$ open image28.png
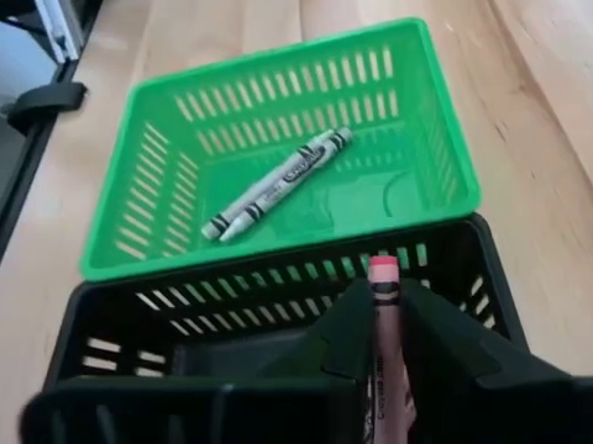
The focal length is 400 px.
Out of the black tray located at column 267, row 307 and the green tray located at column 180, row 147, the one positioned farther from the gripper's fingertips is the green tray.
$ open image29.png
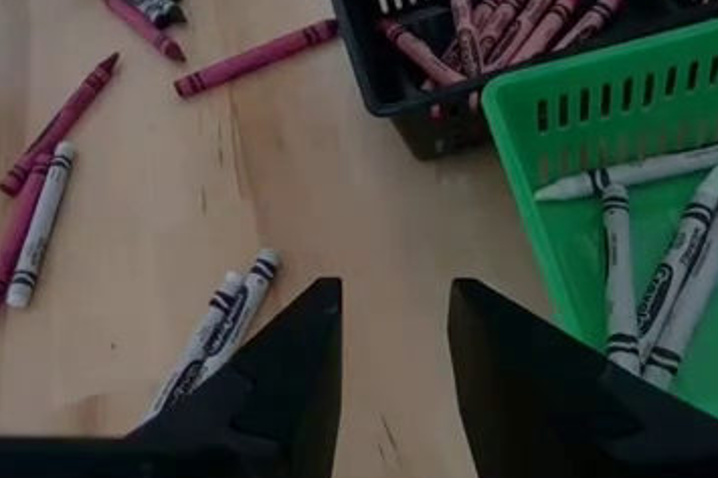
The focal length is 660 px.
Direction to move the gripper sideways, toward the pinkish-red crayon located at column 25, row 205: left.
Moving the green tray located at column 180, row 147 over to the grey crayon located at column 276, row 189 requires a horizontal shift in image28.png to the right.
